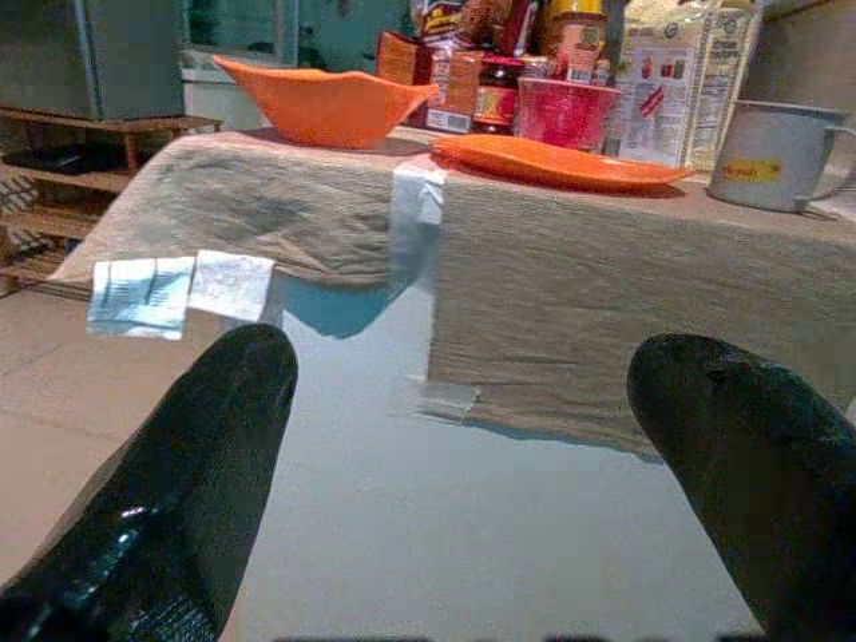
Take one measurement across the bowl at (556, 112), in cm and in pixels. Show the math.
True size ≈ 10.3 cm
Opposite edges: (519, 106), (603, 120)
Size in pixels = √((603 - 519)² + (120 - 106)²) = 85 px
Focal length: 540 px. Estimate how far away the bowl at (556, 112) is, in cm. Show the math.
Distance from the camera = focal length · true size / size in pixels = 540 · 10.3 / 85 = 65.4 cm
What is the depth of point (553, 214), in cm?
39.4
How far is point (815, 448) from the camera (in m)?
0.06
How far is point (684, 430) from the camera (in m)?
0.09
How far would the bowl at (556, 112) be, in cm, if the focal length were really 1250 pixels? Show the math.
Distance from the camera = focal length · true size / size in pixels = 1250 · 10.3 / 85 = 151.5 cm
